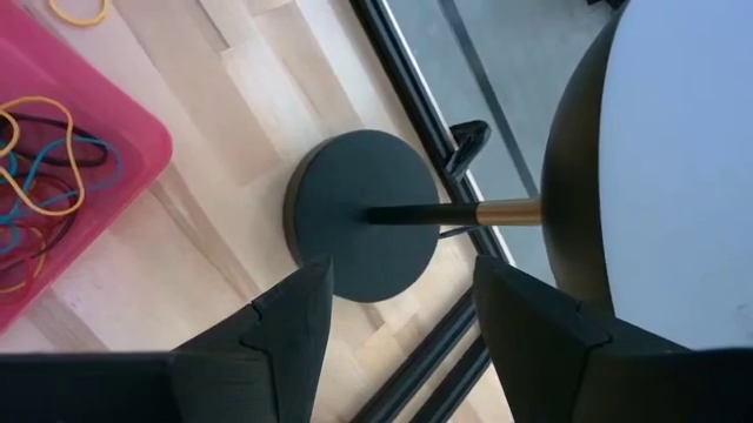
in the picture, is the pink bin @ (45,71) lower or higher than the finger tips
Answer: Higher
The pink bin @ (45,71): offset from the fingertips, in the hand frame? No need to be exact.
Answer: Left by 22 cm, up by 5 cm, forward by 16 cm
